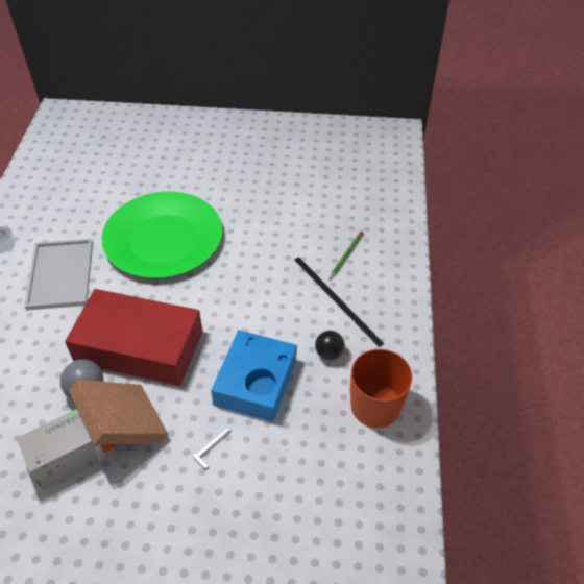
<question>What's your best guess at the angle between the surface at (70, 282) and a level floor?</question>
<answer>0 degrees</answer>
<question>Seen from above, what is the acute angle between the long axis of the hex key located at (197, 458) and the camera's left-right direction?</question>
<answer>46 degrees</answer>
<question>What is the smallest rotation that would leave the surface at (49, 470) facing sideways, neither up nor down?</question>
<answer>0 degrees</answer>
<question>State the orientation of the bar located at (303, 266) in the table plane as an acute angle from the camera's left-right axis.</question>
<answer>54 degrees</answer>
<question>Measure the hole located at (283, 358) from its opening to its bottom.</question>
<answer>0.2 inches</answer>
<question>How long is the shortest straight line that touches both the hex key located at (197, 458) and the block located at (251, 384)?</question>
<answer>1.1 inches</answer>
